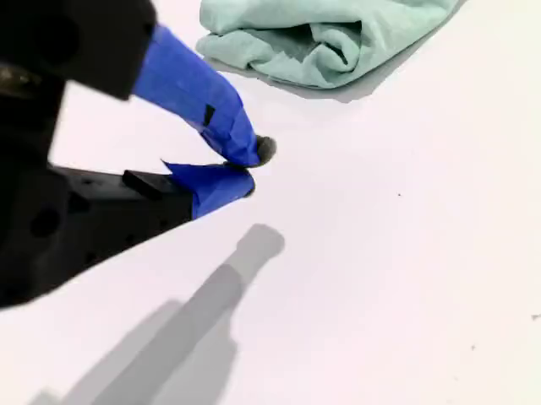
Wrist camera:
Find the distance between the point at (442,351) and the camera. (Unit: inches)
4.0
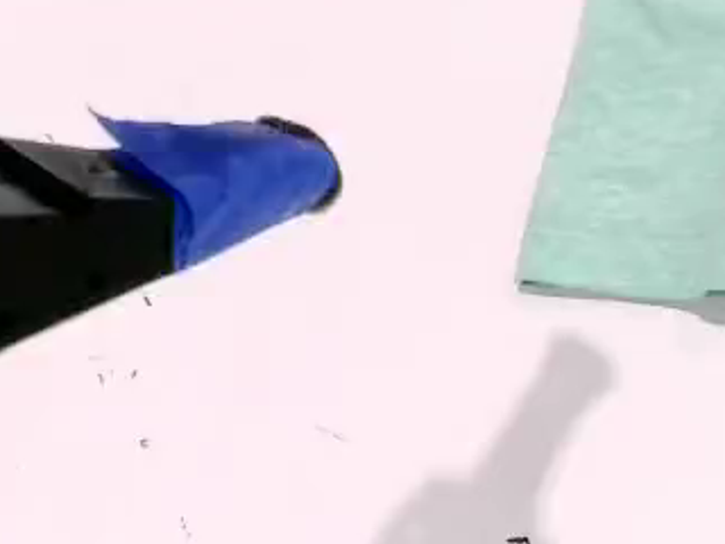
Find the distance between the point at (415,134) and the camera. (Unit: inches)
9.2
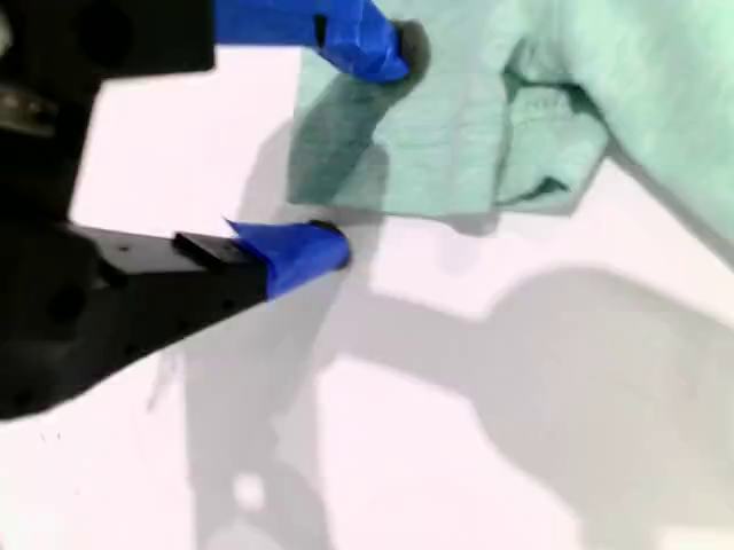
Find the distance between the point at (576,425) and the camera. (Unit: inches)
3.8
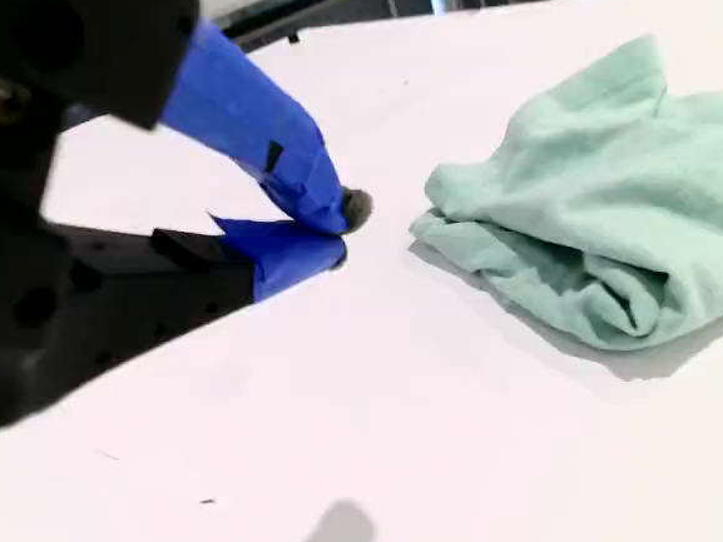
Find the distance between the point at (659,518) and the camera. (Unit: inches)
4.8
